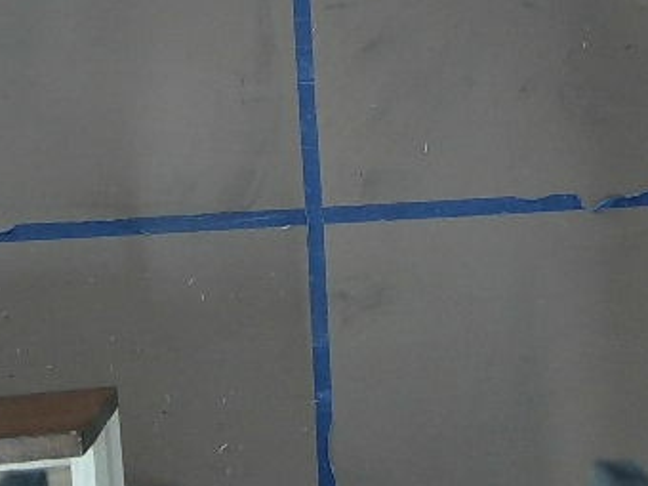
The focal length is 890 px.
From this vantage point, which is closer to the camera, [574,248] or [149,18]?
[149,18]

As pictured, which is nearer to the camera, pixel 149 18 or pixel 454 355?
pixel 149 18

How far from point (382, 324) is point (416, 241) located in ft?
0.17

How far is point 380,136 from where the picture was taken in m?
0.51

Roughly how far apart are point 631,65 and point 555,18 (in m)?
0.05

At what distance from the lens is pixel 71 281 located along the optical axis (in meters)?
0.50

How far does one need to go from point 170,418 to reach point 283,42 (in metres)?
0.23

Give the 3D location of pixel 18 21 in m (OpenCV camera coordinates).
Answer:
(-0.175, -0.127, 0.488)

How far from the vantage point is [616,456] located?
0.54 m

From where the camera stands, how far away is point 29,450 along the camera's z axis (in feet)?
1.13

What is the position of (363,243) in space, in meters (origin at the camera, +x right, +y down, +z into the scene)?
(0.022, 0.000, 0.515)

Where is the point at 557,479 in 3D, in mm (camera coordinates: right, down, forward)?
(134, 135, 537)

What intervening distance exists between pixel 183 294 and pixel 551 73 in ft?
0.81

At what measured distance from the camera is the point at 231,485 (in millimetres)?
522

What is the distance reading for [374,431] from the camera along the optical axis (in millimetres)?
526

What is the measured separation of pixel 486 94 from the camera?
0.51 metres

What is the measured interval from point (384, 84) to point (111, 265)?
18.8 cm

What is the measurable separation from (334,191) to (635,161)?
0.571 feet

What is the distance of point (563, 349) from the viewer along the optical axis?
1.741ft

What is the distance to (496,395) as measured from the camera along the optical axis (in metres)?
0.53
